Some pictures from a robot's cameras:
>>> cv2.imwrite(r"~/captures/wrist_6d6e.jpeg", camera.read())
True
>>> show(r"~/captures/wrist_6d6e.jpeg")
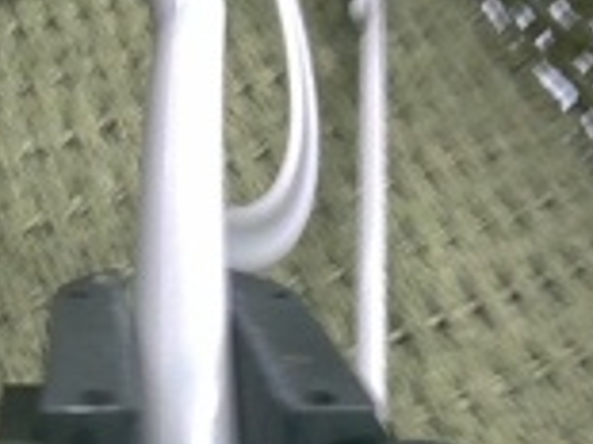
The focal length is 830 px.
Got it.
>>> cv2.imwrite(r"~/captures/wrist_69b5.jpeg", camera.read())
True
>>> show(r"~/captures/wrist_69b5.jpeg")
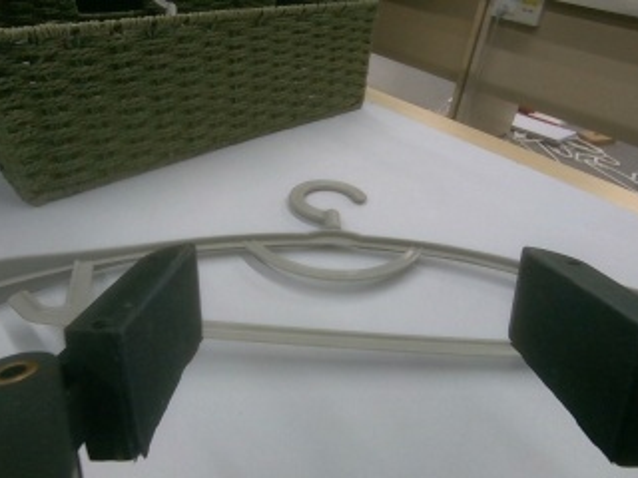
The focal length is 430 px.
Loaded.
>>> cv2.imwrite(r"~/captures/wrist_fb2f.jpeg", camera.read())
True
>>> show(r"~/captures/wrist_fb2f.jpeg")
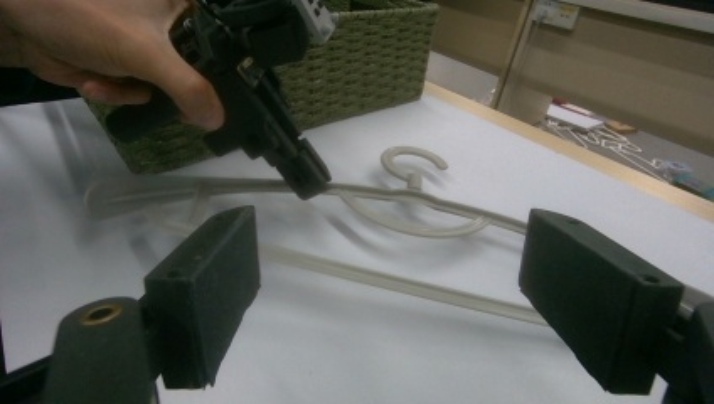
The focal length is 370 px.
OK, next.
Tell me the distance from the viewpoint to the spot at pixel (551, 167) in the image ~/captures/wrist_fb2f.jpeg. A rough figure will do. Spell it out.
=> forty centimetres
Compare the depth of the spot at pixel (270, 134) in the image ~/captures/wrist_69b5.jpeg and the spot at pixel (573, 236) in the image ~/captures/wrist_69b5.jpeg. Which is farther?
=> the spot at pixel (270, 134) in the image ~/captures/wrist_69b5.jpeg
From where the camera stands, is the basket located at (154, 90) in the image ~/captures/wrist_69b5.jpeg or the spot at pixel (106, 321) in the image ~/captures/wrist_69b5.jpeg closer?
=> the spot at pixel (106, 321) in the image ~/captures/wrist_69b5.jpeg
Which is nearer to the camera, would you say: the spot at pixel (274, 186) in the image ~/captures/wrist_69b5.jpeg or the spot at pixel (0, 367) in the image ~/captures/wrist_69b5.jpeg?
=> the spot at pixel (0, 367) in the image ~/captures/wrist_69b5.jpeg
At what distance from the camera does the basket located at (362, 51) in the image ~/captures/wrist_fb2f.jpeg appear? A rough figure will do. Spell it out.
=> forty-two centimetres
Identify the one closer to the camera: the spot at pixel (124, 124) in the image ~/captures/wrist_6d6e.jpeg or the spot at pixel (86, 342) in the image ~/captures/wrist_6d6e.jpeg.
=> the spot at pixel (86, 342) in the image ~/captures/wrist_6d6e.jpeg
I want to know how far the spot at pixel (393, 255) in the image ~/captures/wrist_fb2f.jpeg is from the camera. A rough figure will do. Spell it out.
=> twenty-seven centimetres
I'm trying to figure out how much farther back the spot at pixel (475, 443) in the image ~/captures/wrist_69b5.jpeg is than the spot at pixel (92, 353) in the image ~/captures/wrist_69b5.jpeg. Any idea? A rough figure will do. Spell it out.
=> fourteen centimetres
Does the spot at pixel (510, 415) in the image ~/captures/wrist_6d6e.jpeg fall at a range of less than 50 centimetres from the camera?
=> yes
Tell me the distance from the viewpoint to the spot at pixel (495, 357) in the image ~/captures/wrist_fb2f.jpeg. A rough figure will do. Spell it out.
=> twenty-one centimetres
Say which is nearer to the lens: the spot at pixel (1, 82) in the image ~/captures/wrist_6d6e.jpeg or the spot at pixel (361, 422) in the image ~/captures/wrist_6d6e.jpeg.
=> the spot at pixel (361, 422) in the image ~/captures/wrist_6d6e.jpeg
